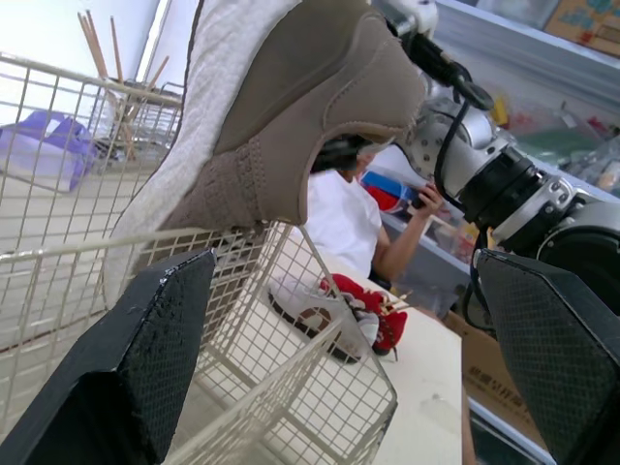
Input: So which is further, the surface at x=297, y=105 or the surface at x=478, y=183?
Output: surface at x=478, y=183
